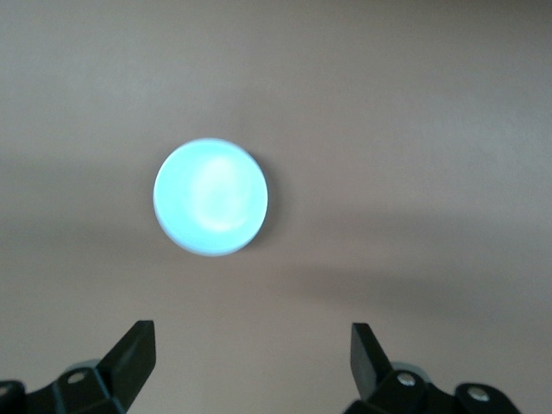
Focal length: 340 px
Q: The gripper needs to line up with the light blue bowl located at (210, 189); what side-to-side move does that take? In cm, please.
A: Close to 6.6 cm left.
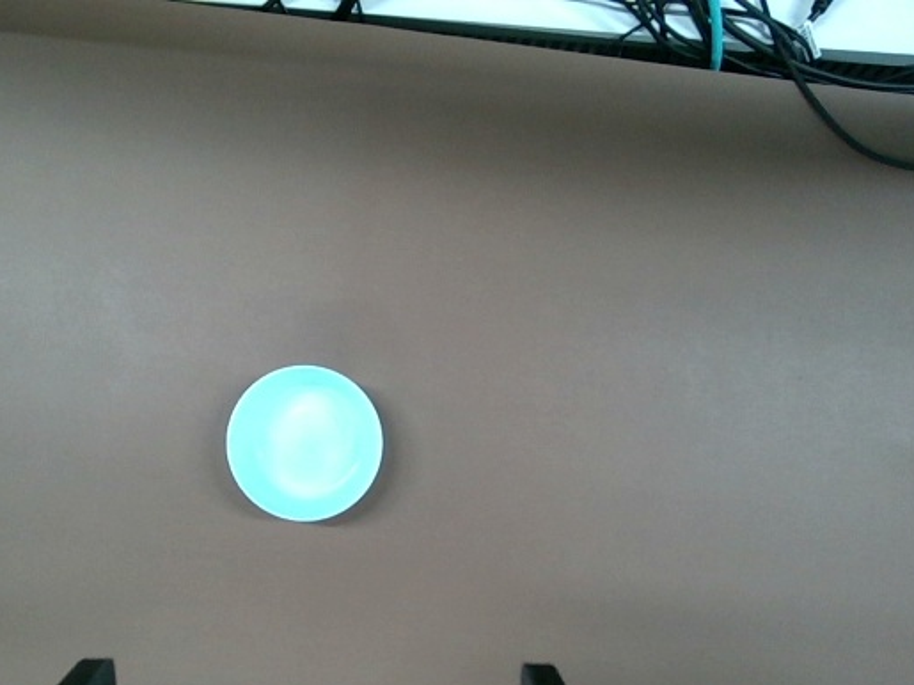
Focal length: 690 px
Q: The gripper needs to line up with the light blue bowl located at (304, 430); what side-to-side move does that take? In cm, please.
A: Close to 3.9 cm left.
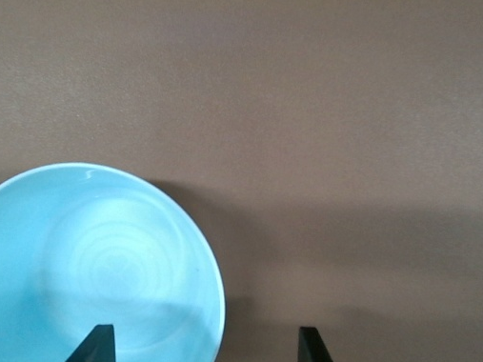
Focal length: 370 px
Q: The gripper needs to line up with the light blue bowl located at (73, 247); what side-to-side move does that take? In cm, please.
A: Close to 7.3 cm left.
